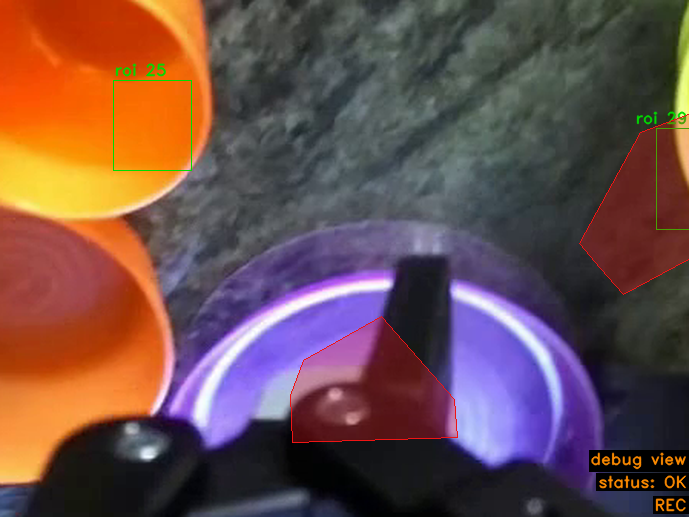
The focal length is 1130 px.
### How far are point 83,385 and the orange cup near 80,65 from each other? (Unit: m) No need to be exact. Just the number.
0.13

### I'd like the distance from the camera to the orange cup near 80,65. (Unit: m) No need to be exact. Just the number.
0.41

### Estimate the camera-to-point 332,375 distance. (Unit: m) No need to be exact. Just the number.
0.49

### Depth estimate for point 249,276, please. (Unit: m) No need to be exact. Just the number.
0.46

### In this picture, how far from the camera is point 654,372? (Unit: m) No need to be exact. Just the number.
0.49

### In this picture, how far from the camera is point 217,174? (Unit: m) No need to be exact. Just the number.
0.44

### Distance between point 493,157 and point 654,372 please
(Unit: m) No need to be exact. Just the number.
0.13

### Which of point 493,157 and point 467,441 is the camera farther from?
point 467,441

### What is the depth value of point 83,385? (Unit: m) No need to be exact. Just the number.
0.47

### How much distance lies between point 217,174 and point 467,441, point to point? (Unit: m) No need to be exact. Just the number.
0.17

